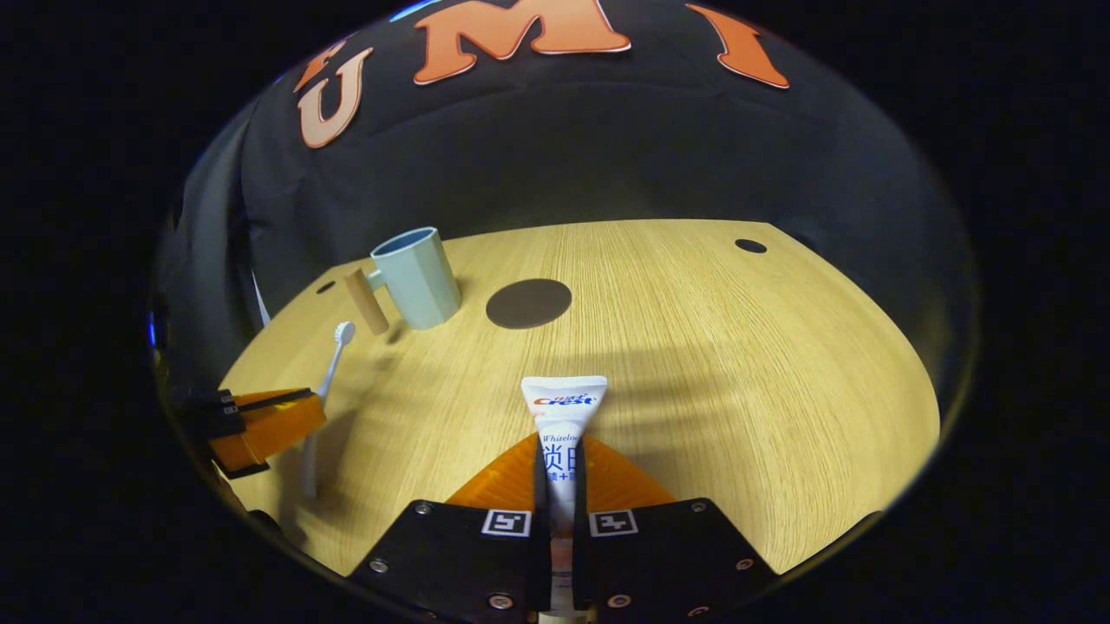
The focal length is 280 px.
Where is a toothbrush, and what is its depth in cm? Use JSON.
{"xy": [343, 334], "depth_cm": 17.2}
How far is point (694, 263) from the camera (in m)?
0.311
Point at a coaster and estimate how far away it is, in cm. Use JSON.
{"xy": [528, 302], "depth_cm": 28.5}
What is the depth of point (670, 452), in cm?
14.0
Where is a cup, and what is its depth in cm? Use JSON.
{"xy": [417, 279], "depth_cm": 23.8}
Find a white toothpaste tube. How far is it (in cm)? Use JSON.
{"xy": [564, 407], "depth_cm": 14.9}
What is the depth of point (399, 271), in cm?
22.5
